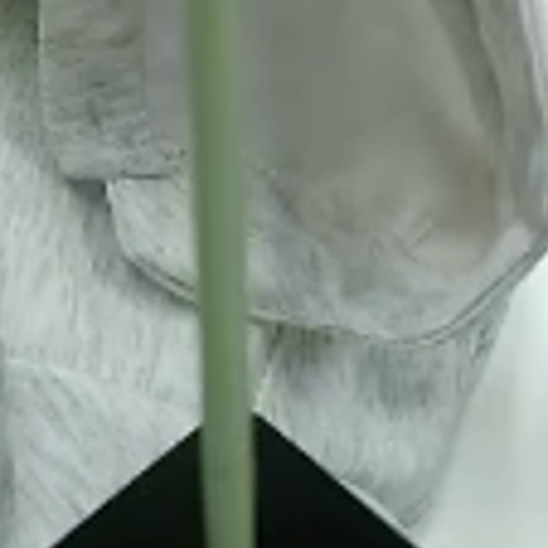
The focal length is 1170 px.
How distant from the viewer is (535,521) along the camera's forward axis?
1.063 feet

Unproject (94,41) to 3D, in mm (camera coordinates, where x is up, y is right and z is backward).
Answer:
(53, -40, -262)

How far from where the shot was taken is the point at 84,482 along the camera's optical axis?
239mm

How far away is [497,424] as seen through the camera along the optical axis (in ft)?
1.075

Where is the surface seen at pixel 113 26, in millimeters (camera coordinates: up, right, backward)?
(55, -36, -260)

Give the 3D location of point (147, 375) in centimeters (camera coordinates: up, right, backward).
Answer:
(-2.2, -2.8, -25.4)

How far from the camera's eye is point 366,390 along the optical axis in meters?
0.294

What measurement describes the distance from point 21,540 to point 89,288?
5.7 centimetres

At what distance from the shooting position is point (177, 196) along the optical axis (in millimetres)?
274

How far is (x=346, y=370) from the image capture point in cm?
29.4

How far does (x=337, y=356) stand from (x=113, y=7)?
0.336 ft

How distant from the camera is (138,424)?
24.6 centimetres

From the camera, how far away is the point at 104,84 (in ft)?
0.877

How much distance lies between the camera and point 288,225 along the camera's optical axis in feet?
0.926

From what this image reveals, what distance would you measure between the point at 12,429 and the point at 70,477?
0.052 ft

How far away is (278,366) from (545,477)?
93 millimetres

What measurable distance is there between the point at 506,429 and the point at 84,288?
0.134 metres

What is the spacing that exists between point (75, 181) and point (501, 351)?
0.136 meters
